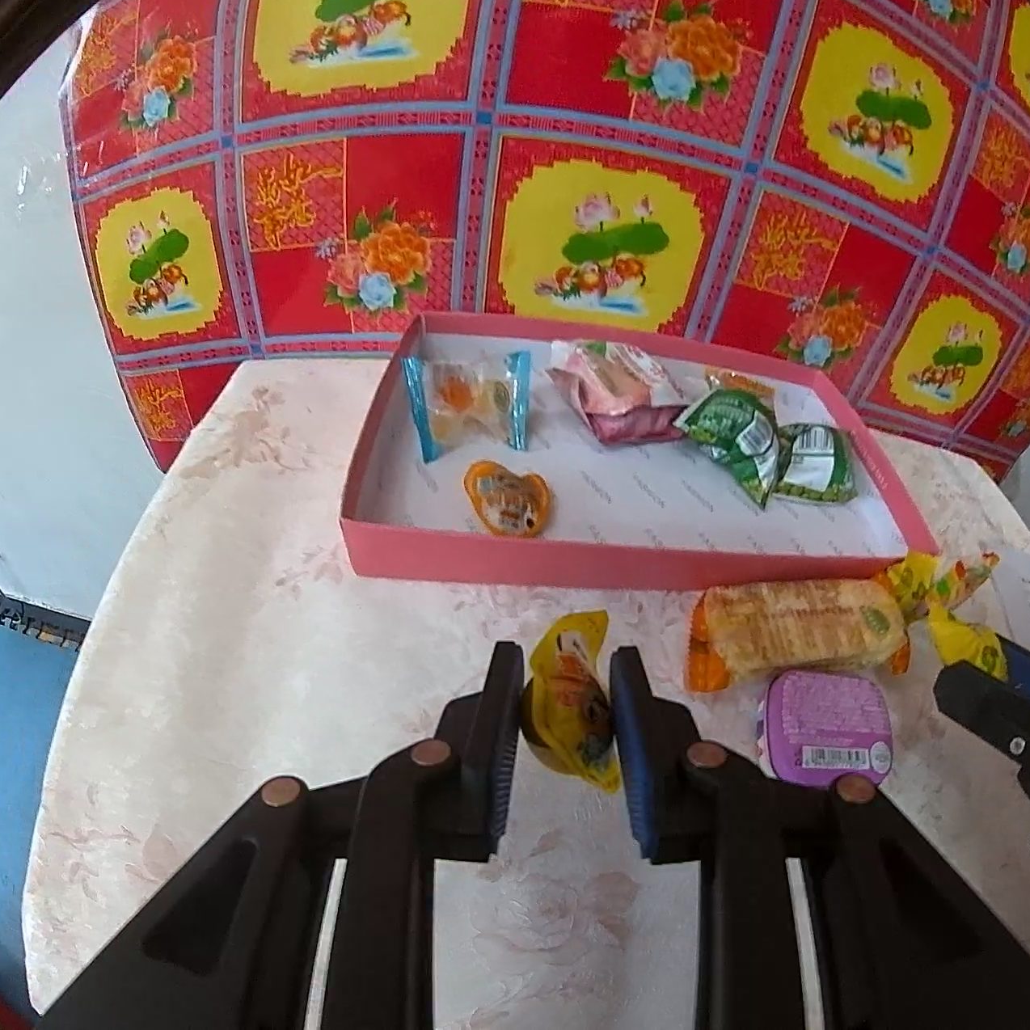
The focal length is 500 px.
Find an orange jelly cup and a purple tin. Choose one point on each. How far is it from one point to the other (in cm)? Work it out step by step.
Orange jelly cup: at (506, 499), depth ≈ 19.9 cm
Purple tin: at (824, 726), depth ≈ 15.1 cm
Gap in the image plane ≈ 14.4 cm
Depth gap = 19.9 - 15.1 = 4.8 cm
Total distance = √(gap in the image plane² + depth gap²) = √(14.4² + 4.8²) = 15.2 cm
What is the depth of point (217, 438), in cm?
21.7
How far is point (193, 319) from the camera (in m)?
0.243
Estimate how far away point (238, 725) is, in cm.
13.4
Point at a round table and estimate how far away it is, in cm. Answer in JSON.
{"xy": [257, 626], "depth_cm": 16.0}
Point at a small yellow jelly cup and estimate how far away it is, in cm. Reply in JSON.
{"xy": [570, 698], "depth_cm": 10.4}
